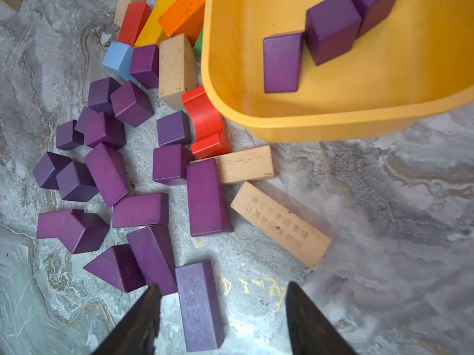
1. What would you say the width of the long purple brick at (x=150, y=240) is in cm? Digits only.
3.3
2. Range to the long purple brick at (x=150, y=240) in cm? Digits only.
18.6
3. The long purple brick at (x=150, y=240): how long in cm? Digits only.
6.3
